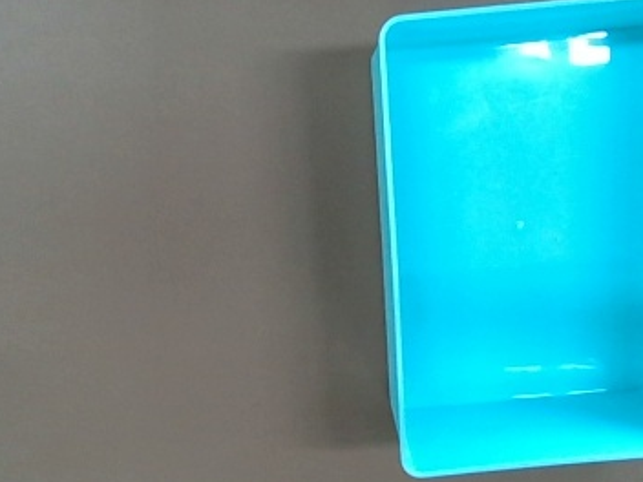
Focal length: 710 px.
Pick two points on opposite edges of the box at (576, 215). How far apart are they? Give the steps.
True span: about 31.9 cm
Endpoints: (564, 0), (590, 463)
Span in the image = sqrt((590 - 564)^2 + (463 - 0)^2) = 464 px
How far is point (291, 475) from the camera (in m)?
0.620
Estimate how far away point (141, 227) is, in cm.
57.6
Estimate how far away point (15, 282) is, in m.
0.586
